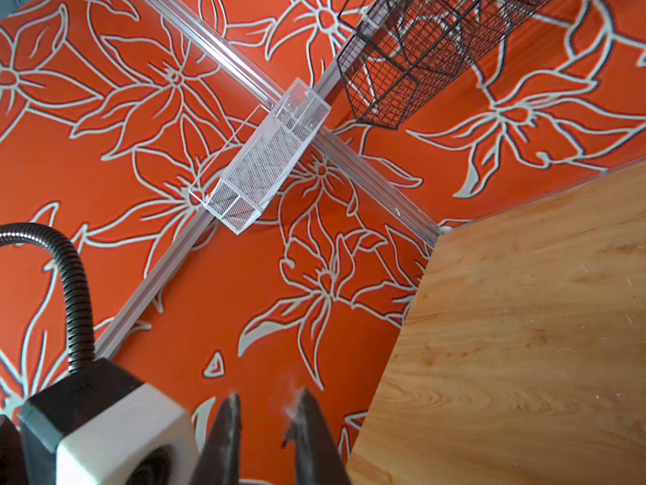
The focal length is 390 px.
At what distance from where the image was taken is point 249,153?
1.994ft

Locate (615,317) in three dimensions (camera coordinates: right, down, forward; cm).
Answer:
(30.2, 6.9, 46.6)

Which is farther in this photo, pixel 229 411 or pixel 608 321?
pixel 608 321

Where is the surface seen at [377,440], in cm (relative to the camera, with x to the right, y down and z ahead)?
(7.7, 28.2, 65.3)

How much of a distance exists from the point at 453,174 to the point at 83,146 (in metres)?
0.70

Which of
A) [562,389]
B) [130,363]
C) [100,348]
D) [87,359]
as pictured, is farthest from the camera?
[130,363]

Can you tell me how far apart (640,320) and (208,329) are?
56.4cm

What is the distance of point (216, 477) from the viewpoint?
0.07m

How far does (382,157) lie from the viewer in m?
0.84

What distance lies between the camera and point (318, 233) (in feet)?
2.67

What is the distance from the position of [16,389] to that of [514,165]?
849 millimetres

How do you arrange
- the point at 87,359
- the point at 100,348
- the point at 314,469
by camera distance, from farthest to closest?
the point at 100,348 > the point at 87,359 > the point at 314,469

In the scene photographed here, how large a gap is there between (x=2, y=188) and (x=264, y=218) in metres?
0.45

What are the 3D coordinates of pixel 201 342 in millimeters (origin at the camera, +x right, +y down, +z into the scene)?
(-212, 157, 659)

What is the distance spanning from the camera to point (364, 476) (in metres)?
0.63

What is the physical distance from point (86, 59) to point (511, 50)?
73.2 cm

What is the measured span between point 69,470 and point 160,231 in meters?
0.62

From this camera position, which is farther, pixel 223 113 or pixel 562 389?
pixel 223 113

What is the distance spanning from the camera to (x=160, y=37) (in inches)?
29.34

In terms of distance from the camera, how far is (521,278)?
615 millimetres

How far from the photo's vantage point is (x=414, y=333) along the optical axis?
0.74m

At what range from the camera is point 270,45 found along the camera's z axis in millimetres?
732

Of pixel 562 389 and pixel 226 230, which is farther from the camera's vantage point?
pixel 226 230
